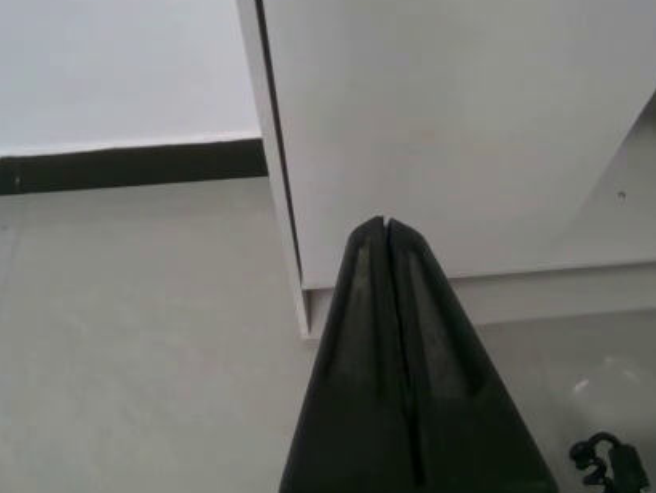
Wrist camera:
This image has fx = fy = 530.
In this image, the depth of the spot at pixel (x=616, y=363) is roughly 520mm.
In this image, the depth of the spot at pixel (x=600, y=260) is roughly 442mm.
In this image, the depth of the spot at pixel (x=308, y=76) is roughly 258mm.
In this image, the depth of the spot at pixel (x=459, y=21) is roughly 241mm.
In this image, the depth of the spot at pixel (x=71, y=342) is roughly 538mm.
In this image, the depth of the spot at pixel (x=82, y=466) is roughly 477mm.
